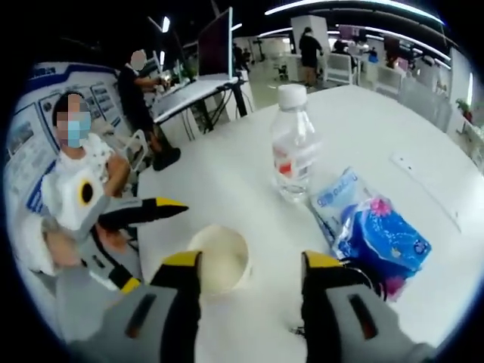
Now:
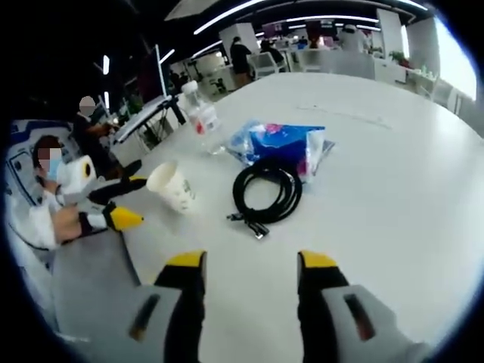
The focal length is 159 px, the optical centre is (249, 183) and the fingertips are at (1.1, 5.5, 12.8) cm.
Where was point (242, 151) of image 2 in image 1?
[333, 227]
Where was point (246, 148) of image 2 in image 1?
[343, 233]
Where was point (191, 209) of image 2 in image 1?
[244, 289]
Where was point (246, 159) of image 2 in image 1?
[336, 247]
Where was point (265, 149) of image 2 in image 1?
[366, 248]
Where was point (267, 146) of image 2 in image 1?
[370, 247]
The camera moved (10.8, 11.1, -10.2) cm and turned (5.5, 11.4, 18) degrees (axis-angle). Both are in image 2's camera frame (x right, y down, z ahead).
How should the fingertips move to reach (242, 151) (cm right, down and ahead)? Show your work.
In image 1: (333, 227)
Lens distortion: too large to triangulate
Depth by eye ≈ 32.6 cm
Right of the camera = (x - centre x) × depth / focal length = (242 - 249) × 32.6 / 159 = -1.4 cm
Down from the camera = (y - centre y) × depth / focal length = (151 - 183) × 32.6 / 159 = -6.6 cm
From the fingertips = (right, down, depth) - fingertips = (-1.4, -6.6, 32.6) - (1.1, 5.5, 12.8) = (-2.5, -12.1, 19.8) cm
Is that point where the fingertips would close? no
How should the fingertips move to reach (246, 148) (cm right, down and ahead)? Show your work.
In image 1: (343, 233)
Lens distortion: too large to triangulate
Depth by eye ≈ 28.8 cm
Right of the camera = (x - centre x) × depth / focal length = (246 - 249) × 28.8 / 159 = -0.5 cm
Down from the camera = (y - centre y) × depth / focal length = (148 - 183) × 28.8 / 159 = -6.3 cm
From the fingertips = (right, down, depth) - fingertips = (-0.5, -6.3, 28.8) - (1.1, 5.5, 12.8) = (-1.6, -11.8, 16.0) cm
Is that point where the fingertips would close? no
